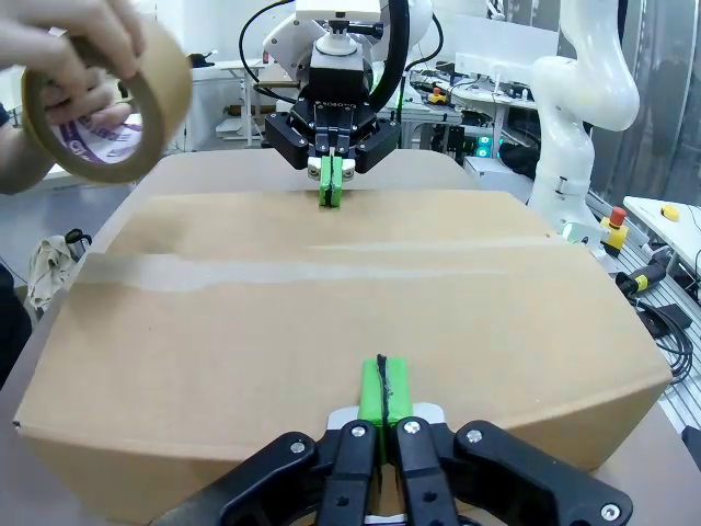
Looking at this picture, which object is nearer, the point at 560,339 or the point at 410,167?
the point at 560,339

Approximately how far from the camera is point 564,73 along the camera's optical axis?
0.576 m

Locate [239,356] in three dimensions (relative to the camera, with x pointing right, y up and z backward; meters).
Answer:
(-0.046, -0.038, -0.161)

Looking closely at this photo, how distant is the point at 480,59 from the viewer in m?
2.030

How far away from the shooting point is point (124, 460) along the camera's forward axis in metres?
0.124

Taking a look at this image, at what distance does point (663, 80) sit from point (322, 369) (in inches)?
146.70

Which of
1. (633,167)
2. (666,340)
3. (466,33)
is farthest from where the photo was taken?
(633,167)

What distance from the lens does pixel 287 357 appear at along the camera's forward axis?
163 millimetres

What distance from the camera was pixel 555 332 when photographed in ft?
0.591

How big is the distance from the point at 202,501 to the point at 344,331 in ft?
0.352

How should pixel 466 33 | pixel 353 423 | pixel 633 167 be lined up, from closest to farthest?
1. pixel 353 423
2. pixel 466 33
3. pixel 633 167

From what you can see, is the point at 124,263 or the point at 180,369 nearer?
the point at 180,369

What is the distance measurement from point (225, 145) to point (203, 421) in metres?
4.123

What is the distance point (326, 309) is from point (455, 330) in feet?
0.202

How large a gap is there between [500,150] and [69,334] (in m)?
2.317

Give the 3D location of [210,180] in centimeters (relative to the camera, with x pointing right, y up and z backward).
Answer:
(-23.0, 14.6, -62.9)

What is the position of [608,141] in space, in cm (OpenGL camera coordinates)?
(249.6, 120.2, -309.5)

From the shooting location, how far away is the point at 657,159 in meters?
2.629

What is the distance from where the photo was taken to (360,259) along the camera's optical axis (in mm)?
224

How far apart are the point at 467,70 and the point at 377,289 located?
234.7 centimetres

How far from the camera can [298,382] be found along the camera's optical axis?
0.152 m

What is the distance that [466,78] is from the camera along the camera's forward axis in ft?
7.138

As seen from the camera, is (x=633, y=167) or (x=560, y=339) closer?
(x=560, y=339)
